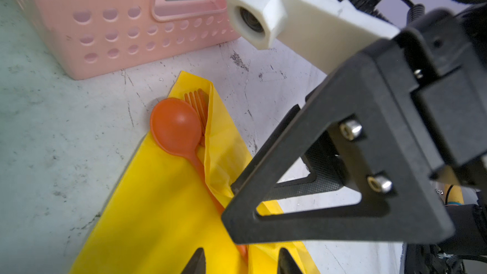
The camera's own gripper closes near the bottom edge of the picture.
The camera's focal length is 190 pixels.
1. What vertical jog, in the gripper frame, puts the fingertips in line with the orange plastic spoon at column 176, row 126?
Up by 3.7 cm.
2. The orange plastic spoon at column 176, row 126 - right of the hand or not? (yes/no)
No.
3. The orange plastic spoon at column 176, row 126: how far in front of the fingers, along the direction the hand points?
8.3 cm.
